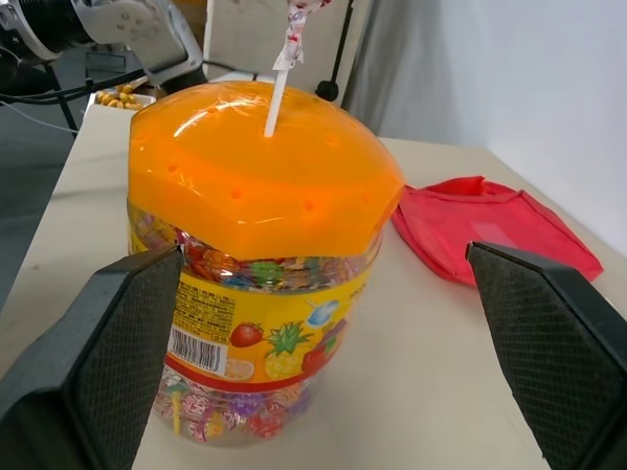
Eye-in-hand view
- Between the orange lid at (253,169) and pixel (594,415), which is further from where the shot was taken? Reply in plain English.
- That's the orange lid at (253,169).
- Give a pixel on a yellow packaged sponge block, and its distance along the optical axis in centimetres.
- I can't spot any yellow packaged sponge block.
